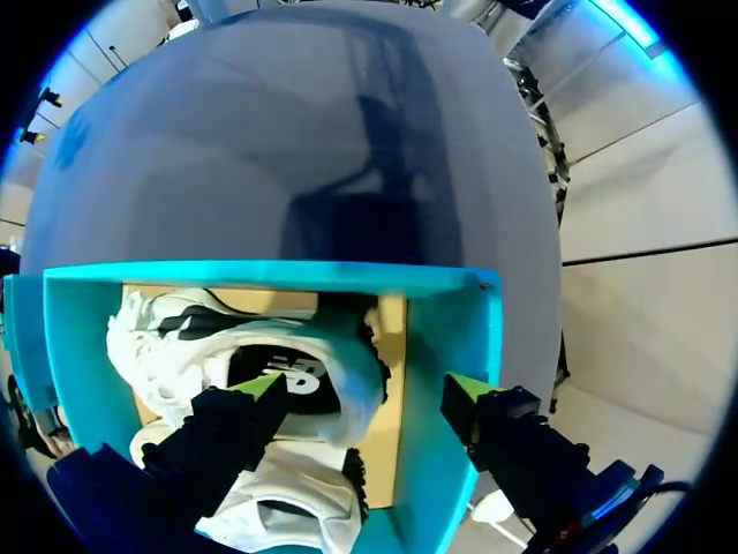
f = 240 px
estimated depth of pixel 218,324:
5.8 in
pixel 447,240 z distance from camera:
9.7 in
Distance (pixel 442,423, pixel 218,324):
6.5 in
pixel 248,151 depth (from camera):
9.0 in
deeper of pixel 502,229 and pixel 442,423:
Pixel 502,229
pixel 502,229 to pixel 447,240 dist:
3.1 in
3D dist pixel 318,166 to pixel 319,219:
2.4 in
